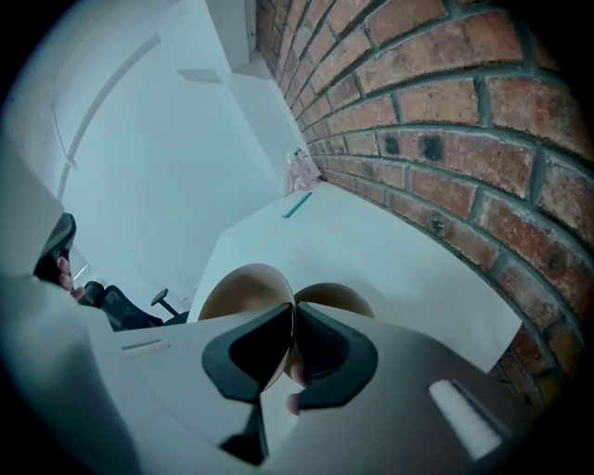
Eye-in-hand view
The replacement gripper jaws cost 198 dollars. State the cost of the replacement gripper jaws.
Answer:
198 dollars
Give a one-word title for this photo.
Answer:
Gripper
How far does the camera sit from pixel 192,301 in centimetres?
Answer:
118.6
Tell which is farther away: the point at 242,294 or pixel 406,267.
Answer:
pixel 406,267
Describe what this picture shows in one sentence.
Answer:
A fisheye view shows a gripper's black jaws in front of round, tan-lined containers at a white table beside a brick wall.
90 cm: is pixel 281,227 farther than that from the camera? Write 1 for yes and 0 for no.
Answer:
0
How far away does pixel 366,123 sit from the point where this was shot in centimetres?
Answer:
21.0
